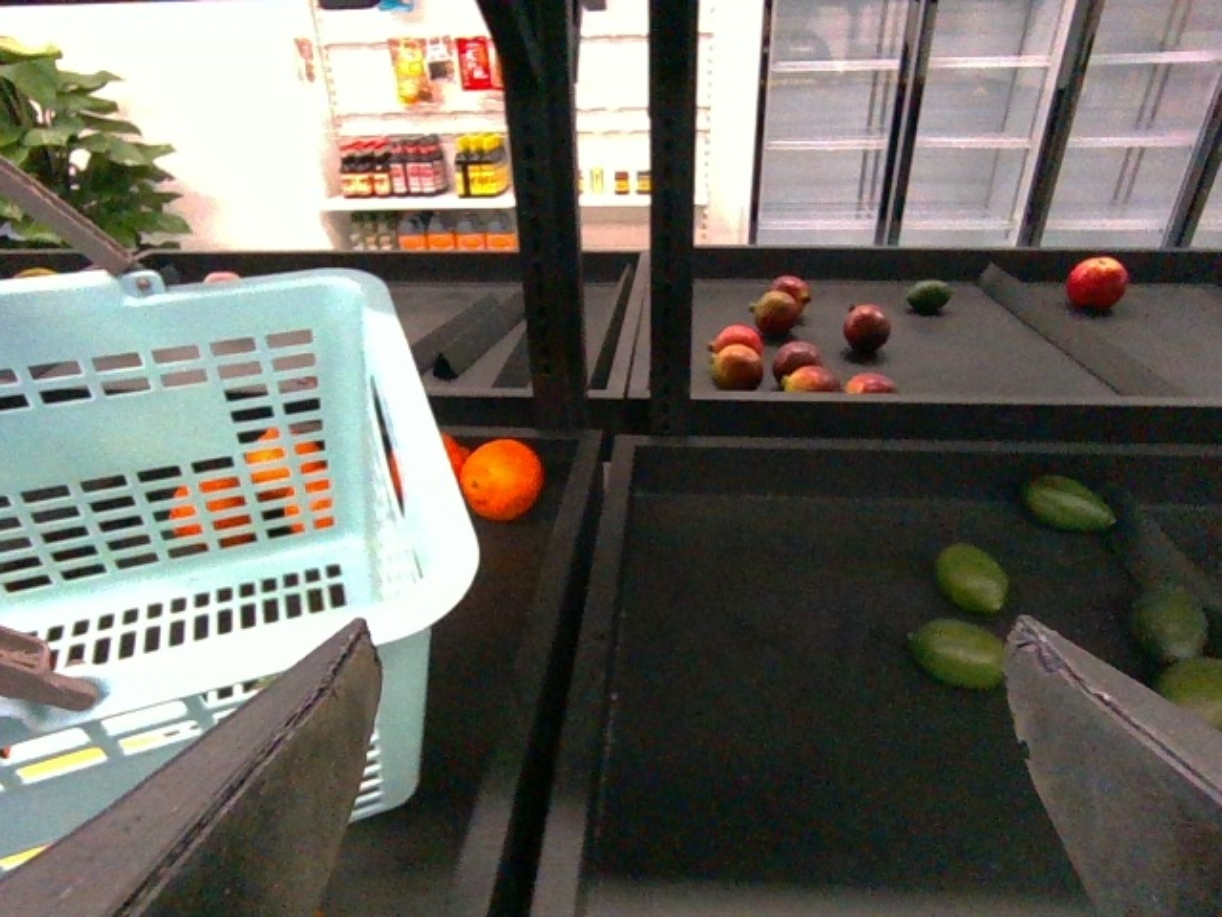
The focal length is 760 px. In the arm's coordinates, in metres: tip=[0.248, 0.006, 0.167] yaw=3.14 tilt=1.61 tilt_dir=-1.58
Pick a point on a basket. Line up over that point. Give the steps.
Basket: pixel (193, 480)
Going straight down, the gripper lands: below the picture
Gap right in the picture ≈ -0.269 m
Gap up in the picture ≈ 0.329 m
Picture right, in the arm's axes = (cos(yaw), sin(yaw)) = (cos(3.14), sin(3.14)) = (-1.000, 0.002)
Picture up, in the arm's axes = (-sin(yaw), cos(yaw)) = (-0.002, -1.000)
Move = gap right * picture right + gap up * picture up = -0.269 * (-1.000, 0.002) + 0.329 * (-0.002, -1.000) = (0.268, -0.330) m
Goal = tip + move = (0.248, 0.006) + (0.268, -0.330) = (0.516, -0.324) m
Length of the move = sqrt(0.268^2 + (-0.330)^2) = 0.425 m
Already lined up (within 0.02 m)? 0.425 >= 0.02, so no
